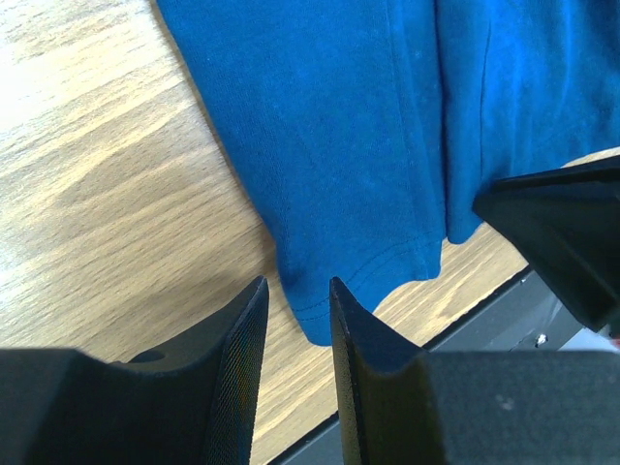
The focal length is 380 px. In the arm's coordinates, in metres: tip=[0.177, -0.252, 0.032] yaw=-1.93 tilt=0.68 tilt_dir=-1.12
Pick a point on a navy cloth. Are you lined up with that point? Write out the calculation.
Navy cloth: at (364, 115)
Going straight down, the gripper lands at: (283, 272)
Offset right in the picture ~ 0.039 m
Offset up in the picture ~ 0.061 m
Picture right, in the arm's axes = (cos(yaw), sin(yaw)) = (cos(-1.93), sin(-1.93)) = (-0.352, -0.936)
Picture up, in the arm's axes = (-sin(yaw), cos(yaw)) = (0.936, -0.352)
Move = offset right * picture right + offset up * picture up = 0.039 * (-0.352, -0.936) + 0.061 * (0.936, -0.352) = (0.043, -0.058) m
Goal = tip + move = (0.177, -0.252) + (0.043, -0.058) = (0.220, -0.310) m
Distance to move = sqrt(0.043**2 + (-0.058)**2) = 0.072 m
Lined up (within 0.02 m)? 0.072 >= 0.02, so no
